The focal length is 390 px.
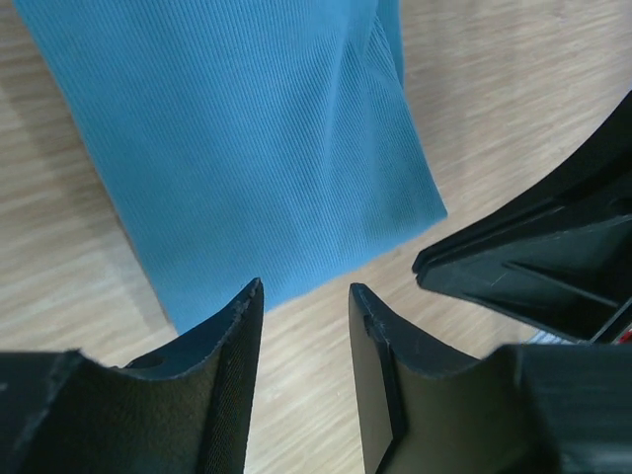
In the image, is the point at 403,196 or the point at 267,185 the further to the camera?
the point at 403,196

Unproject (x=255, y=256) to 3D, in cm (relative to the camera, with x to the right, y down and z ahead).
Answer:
(-2.9, 0.8, 18.5)

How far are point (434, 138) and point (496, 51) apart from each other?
8.5 centimetres

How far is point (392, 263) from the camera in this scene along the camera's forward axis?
0.980ft

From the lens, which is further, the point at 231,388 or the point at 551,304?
the point at 551,304

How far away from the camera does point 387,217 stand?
0.217 m

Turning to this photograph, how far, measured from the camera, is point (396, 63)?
20.7 centimetres

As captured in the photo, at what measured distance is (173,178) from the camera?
164 millimetres

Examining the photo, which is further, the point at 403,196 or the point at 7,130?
the point at 403,196

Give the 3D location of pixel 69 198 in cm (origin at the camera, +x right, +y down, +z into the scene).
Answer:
(-10.5, -1.7, 16.4)

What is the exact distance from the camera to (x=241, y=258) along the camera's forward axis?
0.182 metres

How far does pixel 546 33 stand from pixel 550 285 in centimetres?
25.8

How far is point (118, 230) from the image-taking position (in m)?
0.179

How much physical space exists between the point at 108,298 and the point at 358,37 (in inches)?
6.81

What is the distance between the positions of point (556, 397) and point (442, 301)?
0.344m

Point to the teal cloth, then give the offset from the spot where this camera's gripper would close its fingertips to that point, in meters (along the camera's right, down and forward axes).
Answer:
(247, 138), offset (-0.027, -0.062, 0.019)

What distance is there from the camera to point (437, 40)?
254 millimetres

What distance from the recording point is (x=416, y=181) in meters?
0.220
